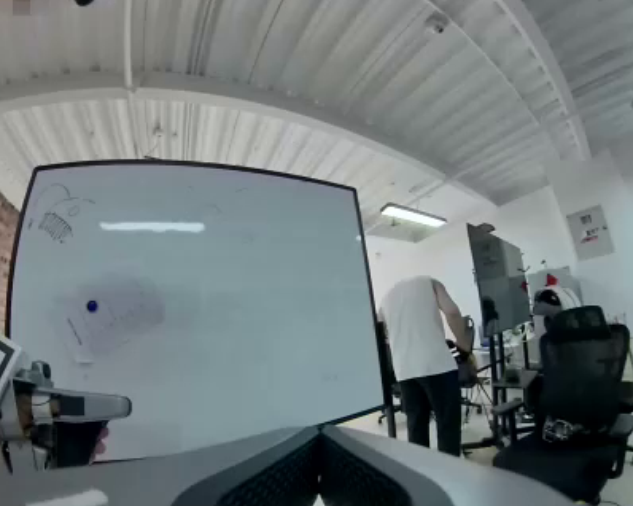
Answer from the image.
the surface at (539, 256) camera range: 97 in
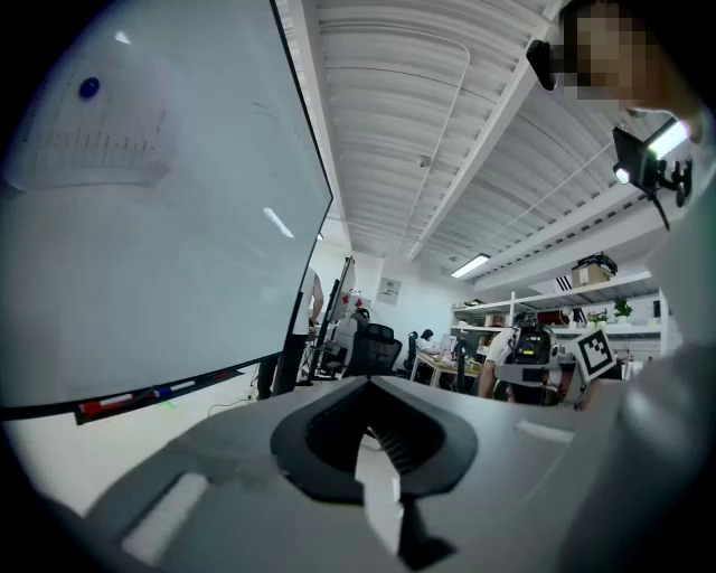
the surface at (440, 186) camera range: 72 in
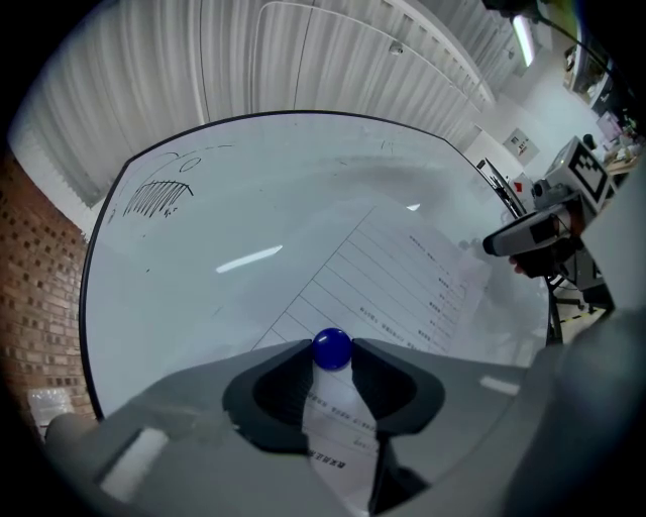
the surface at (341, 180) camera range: 7 in
